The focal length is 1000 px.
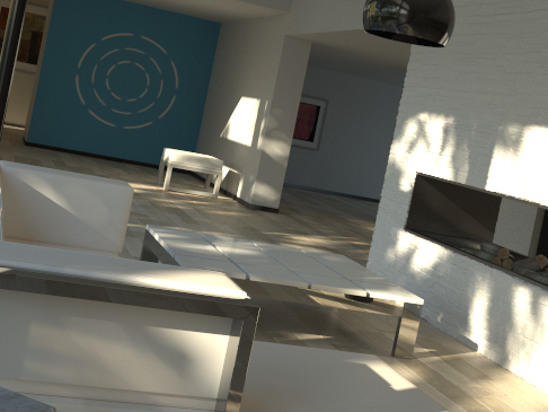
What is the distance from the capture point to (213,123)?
13.6 meters

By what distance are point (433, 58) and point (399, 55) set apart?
386 centimetres

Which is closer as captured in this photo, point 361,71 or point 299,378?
point 299,378

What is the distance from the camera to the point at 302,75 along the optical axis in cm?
1105

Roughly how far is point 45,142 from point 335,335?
9.33 m

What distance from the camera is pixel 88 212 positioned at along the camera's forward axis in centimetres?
416

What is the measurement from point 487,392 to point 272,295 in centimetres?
110

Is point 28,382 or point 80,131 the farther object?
point 80,131

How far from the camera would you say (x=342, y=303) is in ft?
16.0

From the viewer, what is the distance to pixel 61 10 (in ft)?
44.6

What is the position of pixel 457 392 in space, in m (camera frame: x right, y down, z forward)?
(0.83, 0.84, 4.52)

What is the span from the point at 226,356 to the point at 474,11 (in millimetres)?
4457

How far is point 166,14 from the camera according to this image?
13973 millimetres

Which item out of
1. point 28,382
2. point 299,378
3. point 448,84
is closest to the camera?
point 28,382

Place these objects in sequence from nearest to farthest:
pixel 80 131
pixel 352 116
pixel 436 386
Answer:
pixel 436 386 → pixel 80 131 → pixel 352 116

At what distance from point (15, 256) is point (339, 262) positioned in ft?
12.2

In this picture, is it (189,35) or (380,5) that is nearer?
(380,5)

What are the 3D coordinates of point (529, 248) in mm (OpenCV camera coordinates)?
(2339, 395, 9046)

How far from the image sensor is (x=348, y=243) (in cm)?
965

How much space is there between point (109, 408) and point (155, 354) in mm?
149

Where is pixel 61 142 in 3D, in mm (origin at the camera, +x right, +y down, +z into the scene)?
(-2881, -868, 13849)

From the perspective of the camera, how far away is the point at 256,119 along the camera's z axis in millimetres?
11486

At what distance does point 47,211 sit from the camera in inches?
162
